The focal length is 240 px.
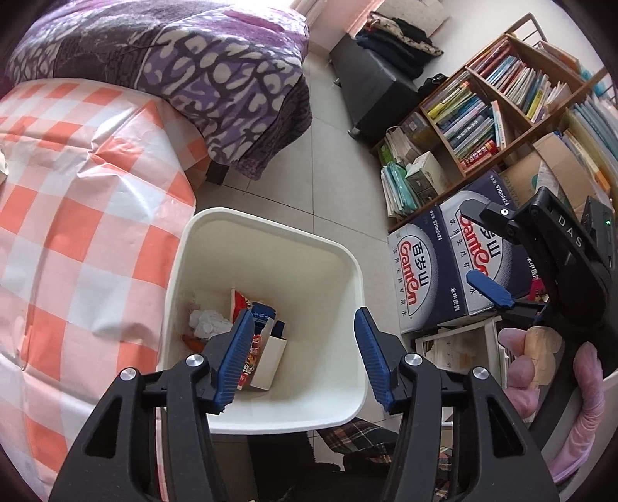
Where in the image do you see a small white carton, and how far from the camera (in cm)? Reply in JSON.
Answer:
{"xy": [270, 360], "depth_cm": 38.6}

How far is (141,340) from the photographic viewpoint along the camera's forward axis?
152 millimetres

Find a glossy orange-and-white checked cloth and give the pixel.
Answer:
(77, 231)

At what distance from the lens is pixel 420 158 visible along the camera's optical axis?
765mm

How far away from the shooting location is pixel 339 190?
812 mm

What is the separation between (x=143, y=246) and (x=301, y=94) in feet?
1.27

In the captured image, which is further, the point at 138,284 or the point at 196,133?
the point at 196,133

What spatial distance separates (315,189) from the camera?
748 mm

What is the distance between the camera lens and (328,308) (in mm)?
336

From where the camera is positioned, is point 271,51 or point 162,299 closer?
point 162,299

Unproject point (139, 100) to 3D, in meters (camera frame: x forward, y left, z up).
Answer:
(0.241, 0.256, 0.240)

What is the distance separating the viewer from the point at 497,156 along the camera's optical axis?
47.5 cm

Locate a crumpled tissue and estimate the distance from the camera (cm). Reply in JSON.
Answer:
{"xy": [206, 323], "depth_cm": 37.5}

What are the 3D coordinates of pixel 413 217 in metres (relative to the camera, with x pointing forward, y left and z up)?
(0.745, -0.373, 0.132)

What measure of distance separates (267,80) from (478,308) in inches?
27.23

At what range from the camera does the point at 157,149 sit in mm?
243

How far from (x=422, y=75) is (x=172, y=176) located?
170.6 cm

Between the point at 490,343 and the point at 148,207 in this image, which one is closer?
the point at 148,207

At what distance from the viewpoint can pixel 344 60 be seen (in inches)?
49.70

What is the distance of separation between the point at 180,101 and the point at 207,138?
0.295ft
